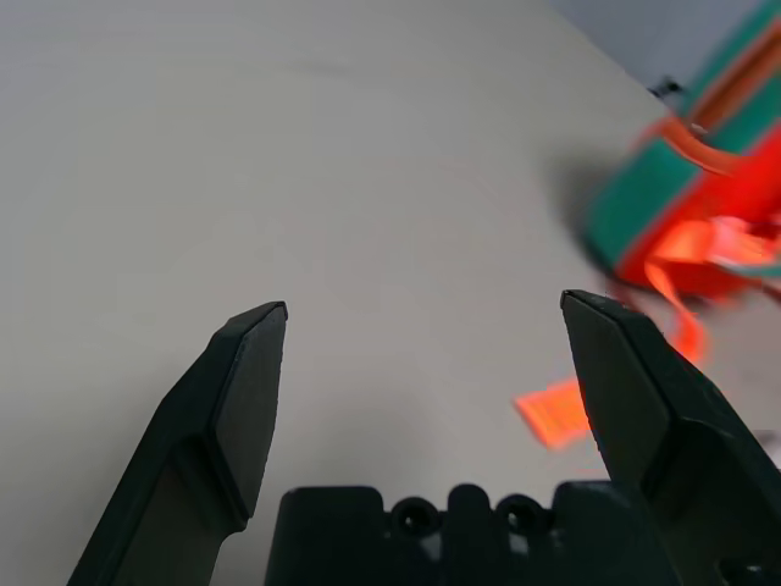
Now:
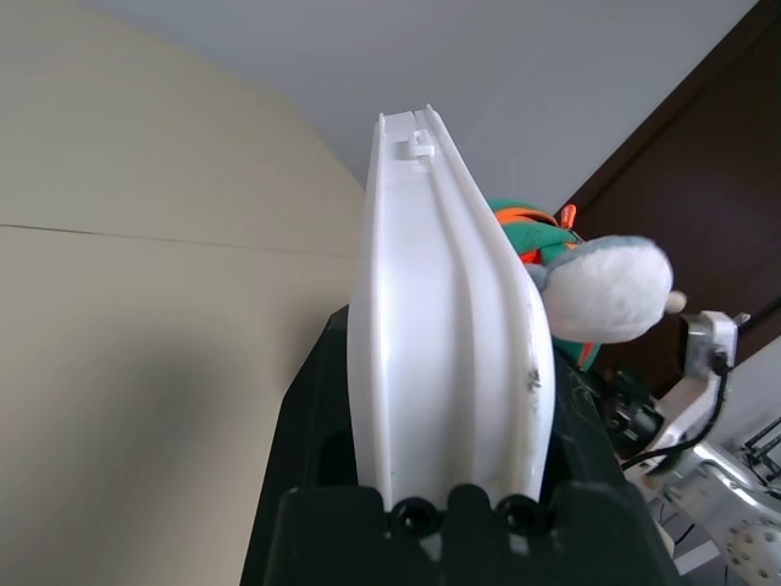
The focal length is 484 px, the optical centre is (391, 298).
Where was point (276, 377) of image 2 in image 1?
[563, 224]
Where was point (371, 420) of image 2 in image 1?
moved
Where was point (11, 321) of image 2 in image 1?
[338, 148]
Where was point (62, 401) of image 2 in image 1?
[389, 214]
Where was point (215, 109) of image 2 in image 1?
out of view
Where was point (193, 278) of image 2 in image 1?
[468, 129]
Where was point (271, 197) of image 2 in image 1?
[518, 65]
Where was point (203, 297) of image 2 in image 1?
[480, 146]
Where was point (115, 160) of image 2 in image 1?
[381, 28]
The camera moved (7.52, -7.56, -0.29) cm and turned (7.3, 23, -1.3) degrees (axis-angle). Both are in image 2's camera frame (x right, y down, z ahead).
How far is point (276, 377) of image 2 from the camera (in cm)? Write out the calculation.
Same point in image 1: (563, 224)
Lens distortion: small
With the camera's turn undone = (563, 224) rotated by (-7.3, -23, 1.3) degrees = (362, 291)
Disparity in x = 362 - 276 = 86 px
Pixels from centre = 362 - 391 = -29 px
Depth = (focal length · move right - pixels from centre · move ahead) / disparity = (484 · 7.52 - (-29) · (-0.29)) / 86 = (3639.68 - 8.41) / 86 = 3631.27 / 86 = 42.2 cm
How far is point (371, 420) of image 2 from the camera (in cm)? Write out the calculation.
Same point in image 1: it moved, so can't triangulate
Depth ≈ 7.5 cm
